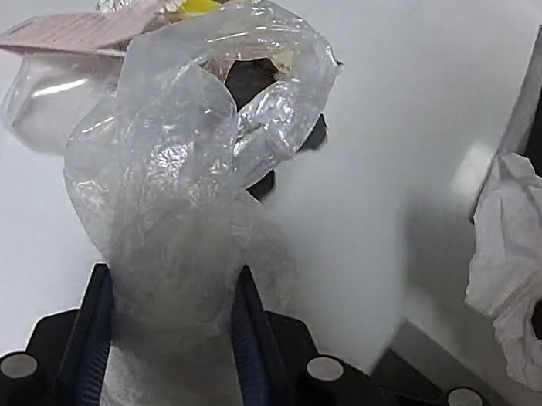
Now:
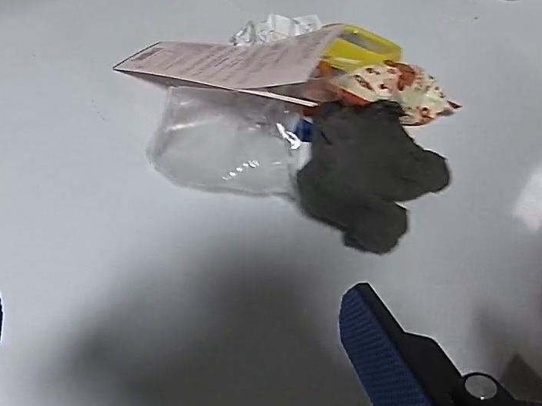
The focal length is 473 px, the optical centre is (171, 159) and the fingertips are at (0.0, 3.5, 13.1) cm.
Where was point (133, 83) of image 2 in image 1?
[3, 56]
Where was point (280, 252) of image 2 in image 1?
[123, 215]
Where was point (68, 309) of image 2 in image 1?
out of view
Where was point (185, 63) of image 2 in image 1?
[48, 32]
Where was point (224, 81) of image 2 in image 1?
[76, 44]
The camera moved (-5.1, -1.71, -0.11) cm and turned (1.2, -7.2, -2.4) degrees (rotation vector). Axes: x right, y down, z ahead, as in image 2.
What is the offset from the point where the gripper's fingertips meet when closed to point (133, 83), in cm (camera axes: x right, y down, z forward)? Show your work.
Same point in image 1: (3, 56)
Lens distortion: too large to triangulate
Estimated depth: about 35.3 cm
Right of the camera = (x - centre x) * depth / focal length = (133 - 171) * 35.3 / 473 = -2.8 cm
Down from the camera = (y - centre y) * depth / focal length = (83 - 159) * 35.3 / 473 = -5.7 cm
Offset = (right, down, depth) - fingertips = (-2.8, -5.7, 35.3) - (0.0, 3.5, 13.1) = (-2.8, -9.2, 22.2) cm
Between the fingers? no
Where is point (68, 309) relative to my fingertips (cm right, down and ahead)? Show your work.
Same point in image 1: out of view, so can't triangulate
Estimated depth: about 23.5 cm
Right of the camera: about -5.4 cm
Down from the camera: about 7.9 cm
Offset = (right, down, depth) - fingertips = (-5.4, 7.9, 23.5) - (0.0, 3.5, 13.1) = (-5.4, 4.4, 10.4) cm
Between the fingers? no
